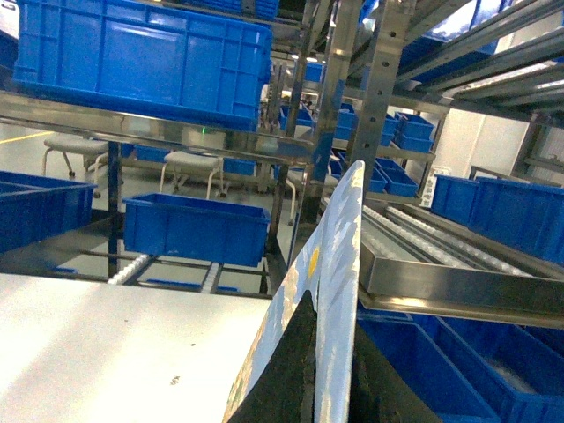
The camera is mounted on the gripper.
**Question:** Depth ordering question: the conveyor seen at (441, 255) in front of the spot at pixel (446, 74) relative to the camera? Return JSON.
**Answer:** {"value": true}

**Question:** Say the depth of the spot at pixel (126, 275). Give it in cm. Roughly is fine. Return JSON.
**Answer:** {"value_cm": 96}

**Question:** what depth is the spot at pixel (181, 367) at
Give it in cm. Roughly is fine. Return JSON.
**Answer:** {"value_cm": 55}

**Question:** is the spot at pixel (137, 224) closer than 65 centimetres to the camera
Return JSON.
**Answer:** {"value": false}

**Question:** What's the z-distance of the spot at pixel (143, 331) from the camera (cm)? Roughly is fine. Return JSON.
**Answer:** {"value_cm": 62}

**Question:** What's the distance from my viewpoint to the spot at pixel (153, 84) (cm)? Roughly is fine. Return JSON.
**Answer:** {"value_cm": 62}

